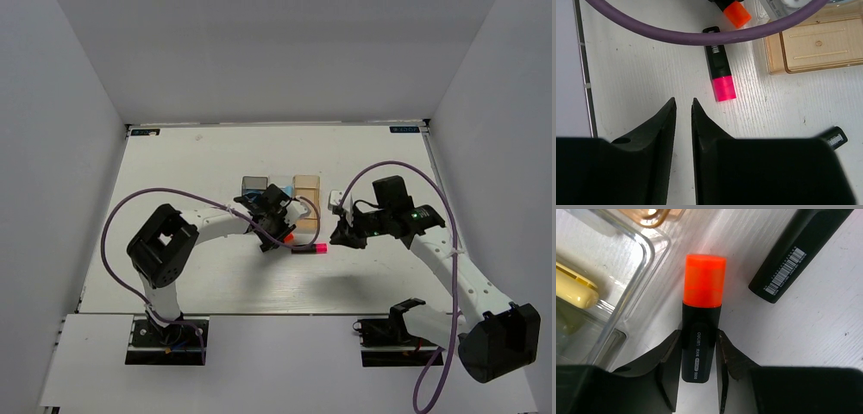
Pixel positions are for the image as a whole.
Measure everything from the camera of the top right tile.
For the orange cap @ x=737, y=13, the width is 0.032 m.
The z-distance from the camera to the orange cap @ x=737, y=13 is 0.275 m.
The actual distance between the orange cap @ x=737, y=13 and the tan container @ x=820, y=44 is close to 0.132 m.
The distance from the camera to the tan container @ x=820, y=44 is 0.298 m.
